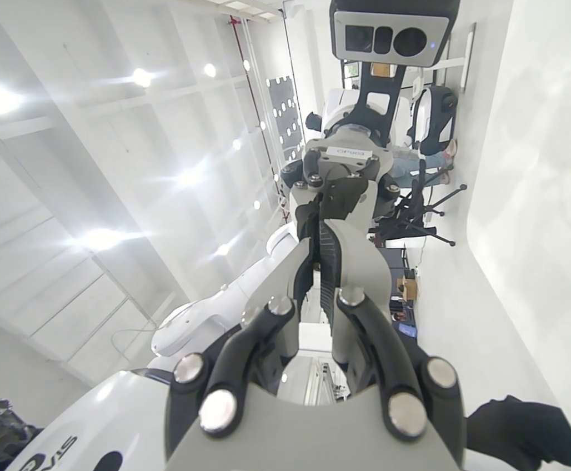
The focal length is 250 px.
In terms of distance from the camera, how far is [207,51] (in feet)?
17.852

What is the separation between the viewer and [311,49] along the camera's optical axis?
5.484m

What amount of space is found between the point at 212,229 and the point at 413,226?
4265 mm

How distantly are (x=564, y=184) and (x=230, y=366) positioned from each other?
0.311 metres

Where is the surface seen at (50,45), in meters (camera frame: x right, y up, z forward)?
(-3.013, 2.475, 3.635)

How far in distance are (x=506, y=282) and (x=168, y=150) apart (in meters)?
5.352

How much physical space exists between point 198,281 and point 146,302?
91.2 centimetres

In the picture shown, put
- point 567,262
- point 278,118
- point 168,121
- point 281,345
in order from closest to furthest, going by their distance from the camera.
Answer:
point 281,345, point 567,262, point 168,121, point 278,118

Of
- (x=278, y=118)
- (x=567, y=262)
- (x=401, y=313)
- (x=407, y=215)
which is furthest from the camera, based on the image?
(x=278, y=118)

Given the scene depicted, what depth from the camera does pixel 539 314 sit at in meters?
0.229

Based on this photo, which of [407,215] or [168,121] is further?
[168,121]

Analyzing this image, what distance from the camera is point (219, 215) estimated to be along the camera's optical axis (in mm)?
5687

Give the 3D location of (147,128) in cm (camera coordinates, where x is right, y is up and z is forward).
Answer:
(-228.4, 182.0, 452.2)

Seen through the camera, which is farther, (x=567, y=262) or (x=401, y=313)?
(x=401, y=313)

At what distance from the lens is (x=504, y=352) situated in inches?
55.28

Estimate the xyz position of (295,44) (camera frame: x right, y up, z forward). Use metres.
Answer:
(0.279, 4.310, 5.604)

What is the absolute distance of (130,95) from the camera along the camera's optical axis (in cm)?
440.4

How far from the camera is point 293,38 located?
5578 millimetres

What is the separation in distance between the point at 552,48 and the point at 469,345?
2419 millimetres

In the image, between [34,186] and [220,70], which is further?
[220,70]

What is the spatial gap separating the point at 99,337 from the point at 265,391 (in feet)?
17.226

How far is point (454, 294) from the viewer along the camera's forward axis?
7.494 feet

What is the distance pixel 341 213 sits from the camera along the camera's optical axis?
15.0 centimetres
